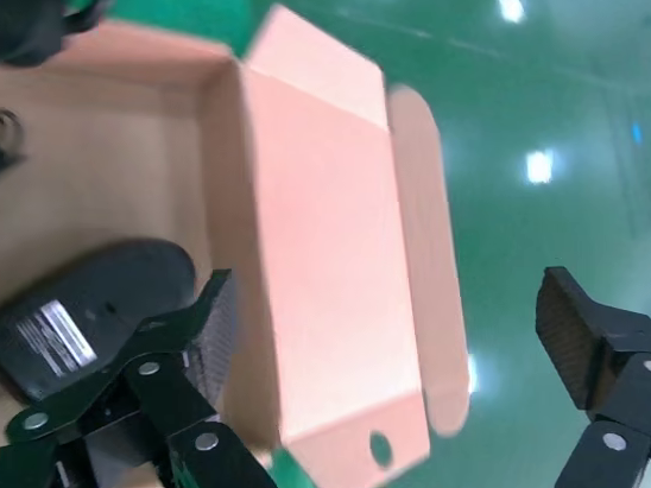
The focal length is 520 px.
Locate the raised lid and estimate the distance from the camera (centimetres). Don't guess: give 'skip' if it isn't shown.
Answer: (327, 236), 35.4 cm
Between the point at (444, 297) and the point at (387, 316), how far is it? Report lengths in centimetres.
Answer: About 8.0 cm.
